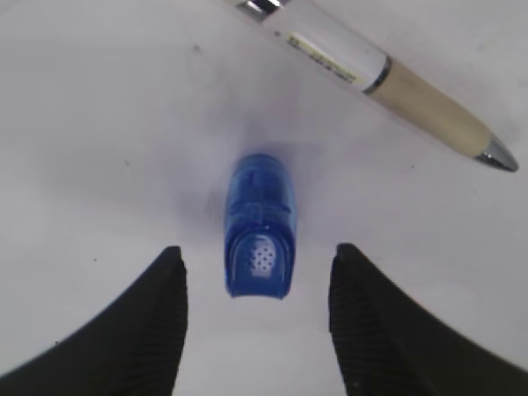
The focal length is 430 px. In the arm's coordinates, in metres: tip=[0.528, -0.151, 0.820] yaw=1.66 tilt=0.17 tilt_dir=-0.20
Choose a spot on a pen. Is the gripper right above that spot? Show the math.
Pen: pixel (348, 58)
Going straight down, the gripper lands at: (255, 258)
Error right in the image ≈ 0.023 m
Error up in the image ≈ 0.048 m
Image right, in the arm's axes = (cos(yaw), sin(yaw)) = (cos(1.66), sin(1.66)) = (-0.089, 0.996)
Image up, in the arm's axes = (-sin(yaw), cos(yaw)) = (-0.996, -0.089)
Move = error right · image right + error up · image up = 0.023 · (-0.089, 0.996) + 0.048 · (-0.996, -0.089) = (-0.050, 0.019) m
New position = tip + move = (0.528, -0.151) + (-0.050, 0.019) = (0.478, -0.132) m
Distance to move = √((-0.050)² + 0.019²) = 0.053 m
Lined up (within 0.02 m)? 0.053 ≥ 0.02, so no
